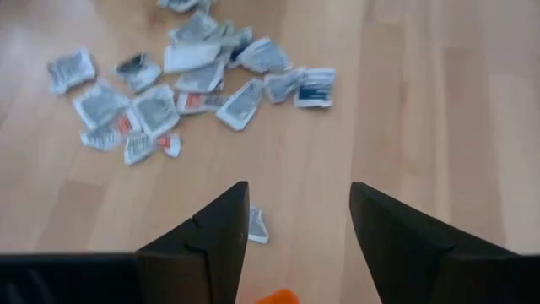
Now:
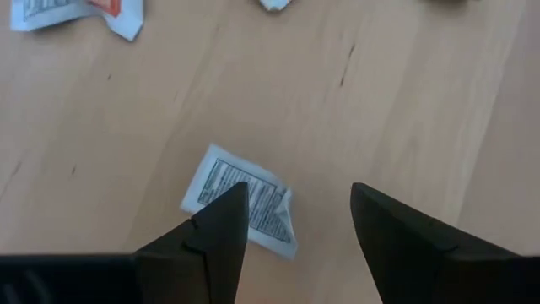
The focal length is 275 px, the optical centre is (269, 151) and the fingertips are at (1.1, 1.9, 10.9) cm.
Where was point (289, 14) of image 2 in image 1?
[247, 130]
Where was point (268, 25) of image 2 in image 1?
[237, 138]
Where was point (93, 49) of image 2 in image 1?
[159, 165]
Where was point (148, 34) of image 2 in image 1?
[184, 152]
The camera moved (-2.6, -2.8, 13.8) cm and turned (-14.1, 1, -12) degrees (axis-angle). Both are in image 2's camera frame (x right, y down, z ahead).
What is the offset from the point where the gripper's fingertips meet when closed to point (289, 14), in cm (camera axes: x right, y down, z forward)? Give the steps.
In image 1: (247, 130)
Lens distortion: small
Corrected for the turn = (247, 130) rotated by (14.1, -1, 12) degrees = (253, 55)
Parallax in y = 55 − 14 = 41 px
Pixels from centre = 55 − 151 = -96 px
Depth = (focal length × move down − pixels from centre × move ahead) / parallax = (275 × (-2.8) − (-96) × 13.8) / 41 = (-770 − (-1324.8)) / 41 = 554.8 / 41 = 13.5 cm
Right of the camera = (x − centre x) × depth / focal length = (289 − 269) × 13.5 / 275 = 1.0 cm
Down from the camera = (y − centre y) × depth / focal length = (14 − 151) × 13.5 / 275 = -6.7 cm
From the fingertips = (right, down, depth) − fingertips = (1.0, -6.7, 13.5) − (1.1, 1.9, 10.9) = (-0.1, -8.6, 2.6) cm
Between the fingers? no
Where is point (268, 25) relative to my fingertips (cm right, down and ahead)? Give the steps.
In image 1: (237, 138)
Lens distortion: small
Corrected for the turn = (237, 138) rotated by (14.1, -1, 12) degrees = (241, 61)
Parallax in y = 61 − 25 = 36 px
Pixels from centre = 61 − 151 = -90 px
Depth = (focal length × move down − pixels from centre × move ahead) / parallax = (275 × (-2.8) − (-90) × 13.8) / 36 = (-770 − (-1242)) / 36 = 472 / 36 = 13.1 cm
Right of the camera = (x − centre x) × depth / focal length = (268 − 269) × 13.1 / 275 = 0.0 cm
Down from the camera = (y − centre y) × depth / focal length = (25 − 151) × 13.1 / 275 = -6.0 cm
From the fingertips = (right, down, depth) − fingertips = (0.0, -6.0, 13.1) − (1.1, 1.9, 10.9) = (-1.1, -7.9, 2.2) cm
Between the fingers? no
